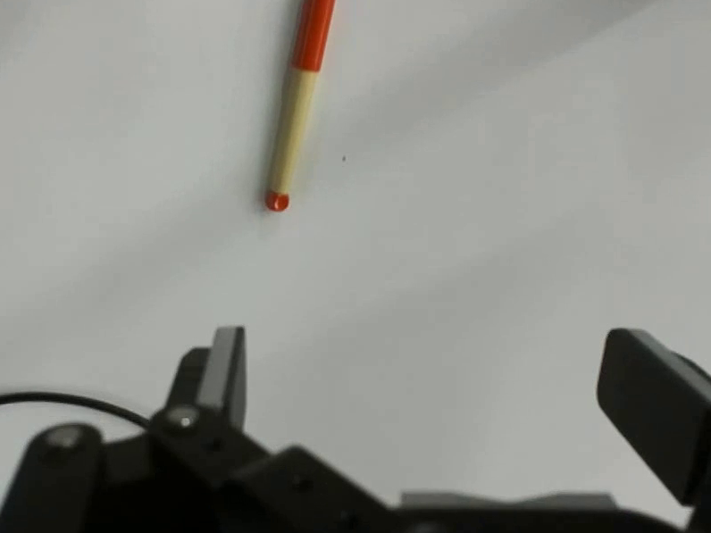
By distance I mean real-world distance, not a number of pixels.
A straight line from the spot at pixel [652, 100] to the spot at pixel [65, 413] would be 0.43m long.
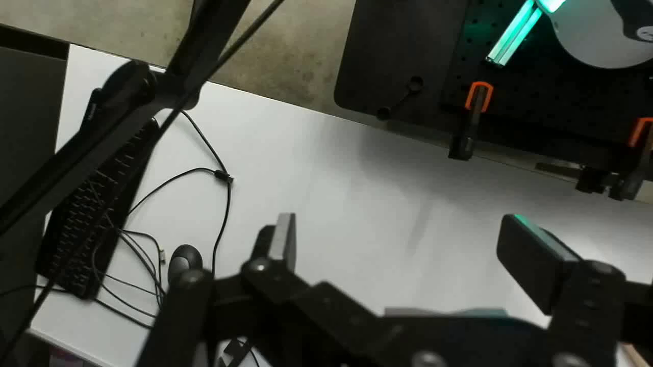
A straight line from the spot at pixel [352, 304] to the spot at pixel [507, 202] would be 0.63m long.
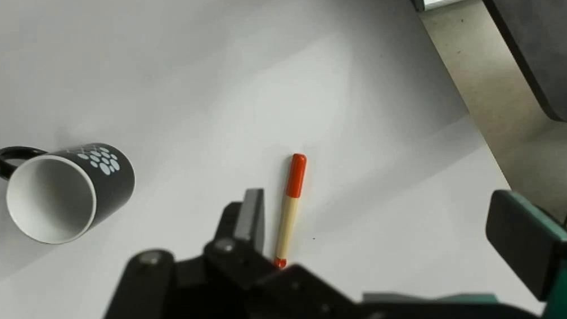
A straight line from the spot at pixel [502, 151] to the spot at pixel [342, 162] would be 1.09m long.
